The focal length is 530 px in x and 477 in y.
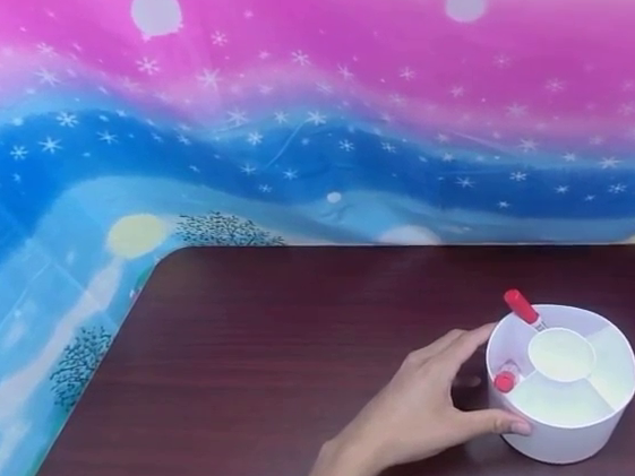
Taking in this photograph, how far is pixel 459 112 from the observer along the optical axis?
1.391 feet

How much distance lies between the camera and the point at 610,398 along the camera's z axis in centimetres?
38.4

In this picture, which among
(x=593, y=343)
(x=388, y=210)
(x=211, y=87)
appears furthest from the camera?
(x=388, y=210)

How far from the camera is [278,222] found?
66.4 centimetres

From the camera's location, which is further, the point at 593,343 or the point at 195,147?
the point at 195,147

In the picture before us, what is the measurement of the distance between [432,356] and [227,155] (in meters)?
0.29

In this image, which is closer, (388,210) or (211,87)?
(211,87)

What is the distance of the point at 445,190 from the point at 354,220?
132mm

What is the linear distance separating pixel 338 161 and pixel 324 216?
8.4 cm

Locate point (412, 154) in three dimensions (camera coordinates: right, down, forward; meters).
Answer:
(0.092, -0.090, 0.505)

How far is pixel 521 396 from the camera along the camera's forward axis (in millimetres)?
403

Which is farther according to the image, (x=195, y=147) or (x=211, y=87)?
(x=195, y=147)

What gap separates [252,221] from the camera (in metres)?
0.68

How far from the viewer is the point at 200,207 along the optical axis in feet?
2.22

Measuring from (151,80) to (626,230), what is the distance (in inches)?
20.61

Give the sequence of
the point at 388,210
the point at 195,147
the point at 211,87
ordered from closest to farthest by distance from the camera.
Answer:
1. the point at 211,87
2. the point at 195,147
3. the point at 388,210

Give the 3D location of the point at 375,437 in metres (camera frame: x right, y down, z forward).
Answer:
(0.044, 0.166, 0.407)

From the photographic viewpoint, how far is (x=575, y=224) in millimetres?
560

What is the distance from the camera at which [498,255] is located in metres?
0.65

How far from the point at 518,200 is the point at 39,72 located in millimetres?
477

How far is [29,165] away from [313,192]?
0.28 meters

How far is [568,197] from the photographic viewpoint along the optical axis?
0.50 metres

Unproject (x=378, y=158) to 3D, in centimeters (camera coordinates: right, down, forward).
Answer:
(6.7, -9.7, 57.7)
